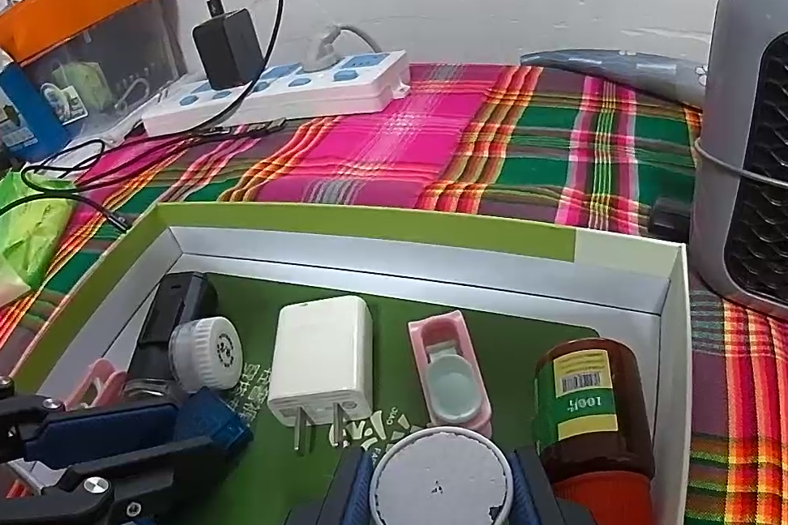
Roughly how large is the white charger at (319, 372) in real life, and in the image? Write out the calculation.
Real size ≈ 4.3 cm
Edge pixels: (319, 300), (320, 424)
Size in pixels = √((320 − 319)² + (424 − 300)²) = 124 px
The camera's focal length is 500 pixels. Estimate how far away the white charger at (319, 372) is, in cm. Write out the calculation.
Depth = focal length × real size / size in pixels = 500 × 4.3 / 124 = 17.3 cm
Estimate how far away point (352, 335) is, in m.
0.161
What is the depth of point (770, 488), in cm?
12.4
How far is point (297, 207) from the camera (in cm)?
19.1
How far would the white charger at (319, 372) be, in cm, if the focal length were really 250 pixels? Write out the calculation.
Depth = focal length × real size / size in pixels = 250 × 4.3 / 124 = 8.7 cm
